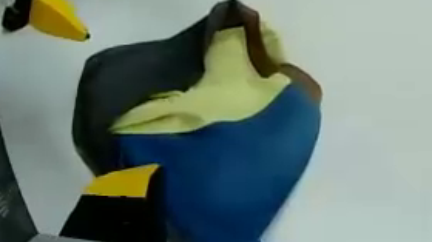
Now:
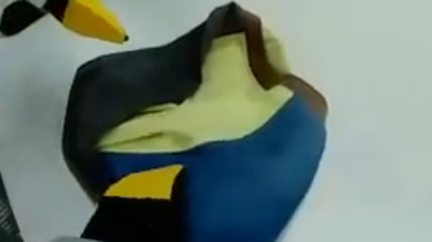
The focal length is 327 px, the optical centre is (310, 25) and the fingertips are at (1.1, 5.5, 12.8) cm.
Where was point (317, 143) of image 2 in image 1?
[313, 126]
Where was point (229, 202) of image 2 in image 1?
[231, 180]
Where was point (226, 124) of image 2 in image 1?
[229, 107]
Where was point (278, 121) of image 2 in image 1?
[277, 105]
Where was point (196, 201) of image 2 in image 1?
[199, 181]
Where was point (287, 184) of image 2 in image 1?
[285, 163]
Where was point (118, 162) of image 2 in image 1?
[130, 143]
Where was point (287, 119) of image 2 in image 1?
[285, 104]
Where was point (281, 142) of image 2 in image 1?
[280, 125]
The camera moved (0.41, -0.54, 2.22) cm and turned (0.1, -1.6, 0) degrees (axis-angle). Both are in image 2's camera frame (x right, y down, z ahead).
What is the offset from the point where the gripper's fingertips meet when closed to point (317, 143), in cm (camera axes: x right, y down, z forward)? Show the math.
Match in image 1: (313, 126)
Lens distortion: too large to triangulate
Depth: about 22.4 cm
Right of the camera: about 0.5 cm
Down from the camera: about 8.5 cm
From the fingertips = (right, down, depth) - fingertips = (0.5, 8.5, 22.4) - (1.1, 5.5, 12.8) = (-0.6, 3.0, 9.6) cm
Between the fingers? no
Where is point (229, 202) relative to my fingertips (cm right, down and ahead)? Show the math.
Match in image 1: (231, 180)
Lens distortion: too large to triangulate
Depth: about 16.4 cm
Right of the camera: about -4.7 cm
Down from the camera: about 10.2 cm
From the fingertips = (right, down, depth) - fingertips = (-4.7, 10.2, 16.4) - (1.1, 5.5, 12.8) = (-5.8, 4.7, 3.6) cm
Between the fingers? no
